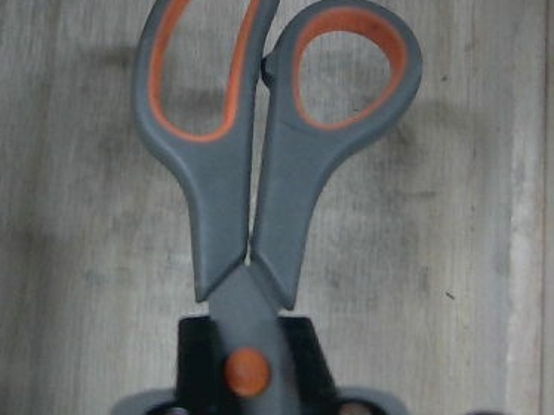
For a straight-on approach to the scissors at (245, 269), shift the end effector 0.0 cm left and 2.3 cm up.
